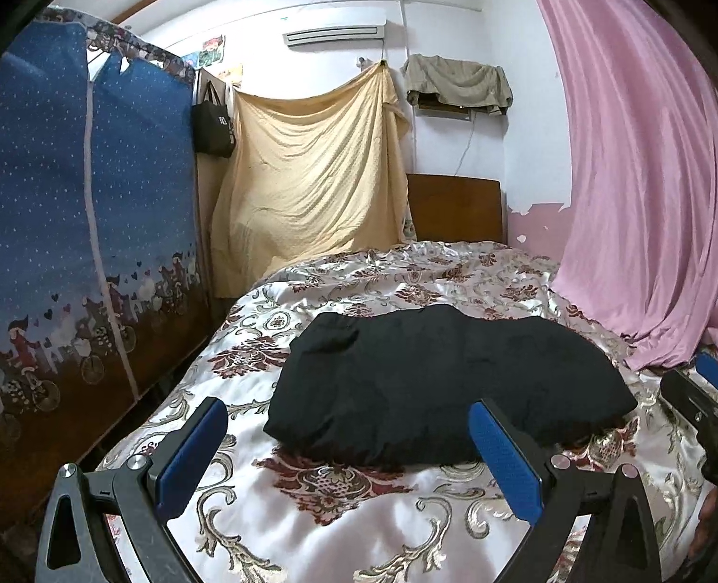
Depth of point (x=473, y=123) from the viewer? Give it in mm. 1824
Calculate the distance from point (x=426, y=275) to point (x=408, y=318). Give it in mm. 667
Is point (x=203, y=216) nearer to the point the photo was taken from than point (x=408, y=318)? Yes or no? No
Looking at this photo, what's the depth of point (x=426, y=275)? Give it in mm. 1111
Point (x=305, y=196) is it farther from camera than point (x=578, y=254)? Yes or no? Yes
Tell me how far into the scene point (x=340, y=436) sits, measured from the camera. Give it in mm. 281
